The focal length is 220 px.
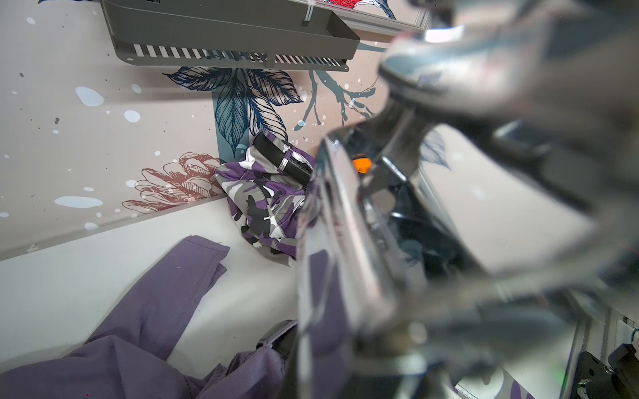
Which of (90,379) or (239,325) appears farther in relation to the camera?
(239,325)

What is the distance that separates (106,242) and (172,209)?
5.48 inches

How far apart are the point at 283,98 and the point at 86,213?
505 millimetres

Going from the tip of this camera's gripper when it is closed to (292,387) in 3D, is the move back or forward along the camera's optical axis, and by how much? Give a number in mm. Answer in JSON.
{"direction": "back", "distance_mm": 33}

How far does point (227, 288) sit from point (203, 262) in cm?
6.9

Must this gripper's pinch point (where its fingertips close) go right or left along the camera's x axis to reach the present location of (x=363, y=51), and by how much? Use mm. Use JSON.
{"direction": "right", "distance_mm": 139}

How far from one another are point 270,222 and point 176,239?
207mm

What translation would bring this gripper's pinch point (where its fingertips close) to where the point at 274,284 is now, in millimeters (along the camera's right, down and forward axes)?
(-87, 116, 354)

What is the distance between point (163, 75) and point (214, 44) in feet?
0.650

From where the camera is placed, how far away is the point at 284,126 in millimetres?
666

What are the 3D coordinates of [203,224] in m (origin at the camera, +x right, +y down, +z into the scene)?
(-0.268, 0.065, 0.524)

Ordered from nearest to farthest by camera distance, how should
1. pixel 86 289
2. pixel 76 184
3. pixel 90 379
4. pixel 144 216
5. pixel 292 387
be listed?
pixel 292 387, pixel 90 379, pixel 86 289, pixel 76 184, pixel 144 216

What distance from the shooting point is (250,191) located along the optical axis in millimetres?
494

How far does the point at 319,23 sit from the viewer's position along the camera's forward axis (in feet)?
1.632

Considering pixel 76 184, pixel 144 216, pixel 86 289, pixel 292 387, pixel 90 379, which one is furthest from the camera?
pixel 144 216

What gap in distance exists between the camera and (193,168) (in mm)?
562

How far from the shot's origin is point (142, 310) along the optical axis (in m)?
0.353

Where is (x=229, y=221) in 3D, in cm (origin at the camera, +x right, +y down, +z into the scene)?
(-21.5, 6.0, 54.8)

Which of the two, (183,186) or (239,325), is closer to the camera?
(239,325)

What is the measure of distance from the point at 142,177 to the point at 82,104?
0.526 ft

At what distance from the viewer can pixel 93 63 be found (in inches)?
14.49

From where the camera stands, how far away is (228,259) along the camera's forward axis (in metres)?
0.470

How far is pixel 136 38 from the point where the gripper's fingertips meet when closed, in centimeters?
35.3

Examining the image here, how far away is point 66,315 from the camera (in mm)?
349

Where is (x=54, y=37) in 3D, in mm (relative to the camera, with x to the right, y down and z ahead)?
(-389, -218, 329)

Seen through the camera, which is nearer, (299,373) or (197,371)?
(299,373)

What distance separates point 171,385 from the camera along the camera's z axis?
280 mm
